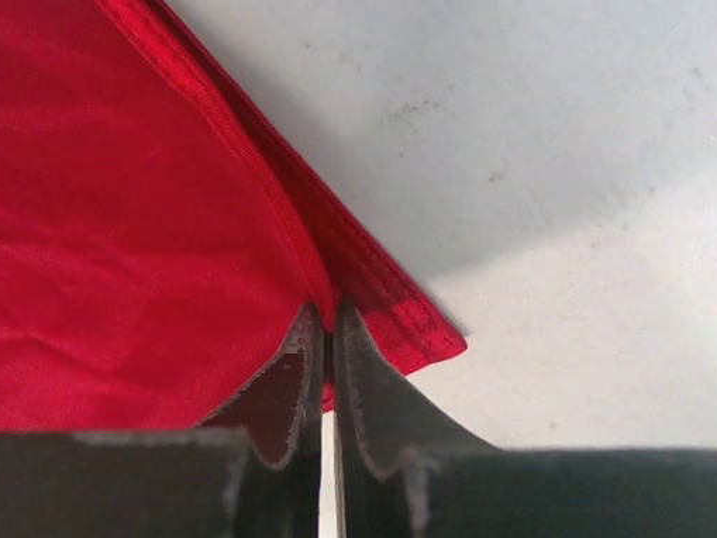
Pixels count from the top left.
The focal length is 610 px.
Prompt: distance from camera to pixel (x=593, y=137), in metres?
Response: 0.111

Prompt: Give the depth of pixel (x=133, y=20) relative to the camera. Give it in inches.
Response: 4.7

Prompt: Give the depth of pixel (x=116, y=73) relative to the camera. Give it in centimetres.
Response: 13.0

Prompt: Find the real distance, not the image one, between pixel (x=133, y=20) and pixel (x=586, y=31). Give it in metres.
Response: 0.086

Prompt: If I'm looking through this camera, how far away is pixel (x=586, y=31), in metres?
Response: 0.100

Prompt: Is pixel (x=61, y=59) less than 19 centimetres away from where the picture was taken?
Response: Yes

